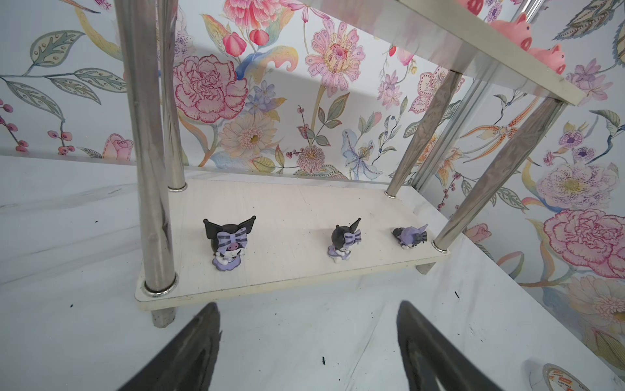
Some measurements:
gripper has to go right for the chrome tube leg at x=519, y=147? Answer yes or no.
yes
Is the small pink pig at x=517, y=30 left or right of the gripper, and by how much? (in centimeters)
Approximately 21.2 centimeters right.
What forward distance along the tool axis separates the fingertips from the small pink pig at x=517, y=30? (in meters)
0.198 meters in the pointing direction.
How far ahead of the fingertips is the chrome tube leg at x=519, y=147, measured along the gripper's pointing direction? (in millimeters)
Close to 248 millimeters.
